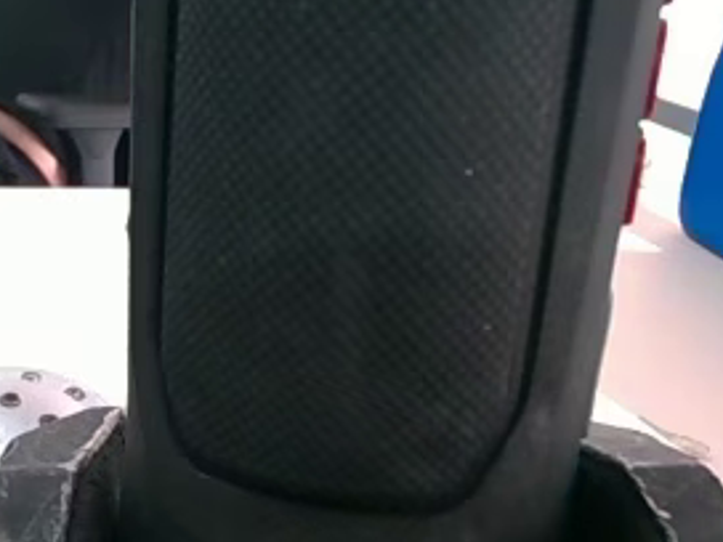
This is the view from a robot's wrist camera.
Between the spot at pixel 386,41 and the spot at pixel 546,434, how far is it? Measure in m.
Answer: 0.03m
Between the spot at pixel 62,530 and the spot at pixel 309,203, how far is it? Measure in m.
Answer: 0.03m
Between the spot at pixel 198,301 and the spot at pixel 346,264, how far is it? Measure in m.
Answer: 0.01m
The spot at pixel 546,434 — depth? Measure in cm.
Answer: 7cm
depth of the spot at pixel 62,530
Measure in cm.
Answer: 7cm
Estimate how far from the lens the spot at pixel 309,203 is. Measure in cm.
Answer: 6cm
